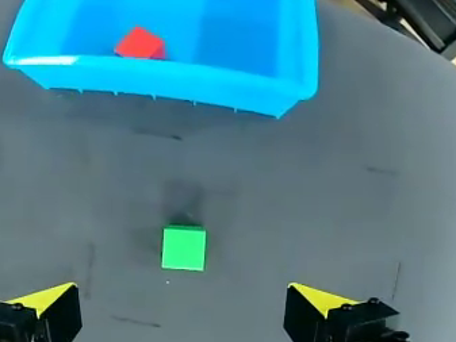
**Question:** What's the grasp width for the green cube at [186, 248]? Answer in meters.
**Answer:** 0.031 meters

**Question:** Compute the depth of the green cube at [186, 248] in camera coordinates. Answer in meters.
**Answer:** 0.197 meters

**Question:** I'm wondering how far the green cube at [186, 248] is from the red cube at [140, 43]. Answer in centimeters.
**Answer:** 16.0 centimeters

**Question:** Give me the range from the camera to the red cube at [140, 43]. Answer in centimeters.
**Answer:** 20.3 centimeters

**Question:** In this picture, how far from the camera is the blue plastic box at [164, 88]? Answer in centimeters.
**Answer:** 20.4 centimeters

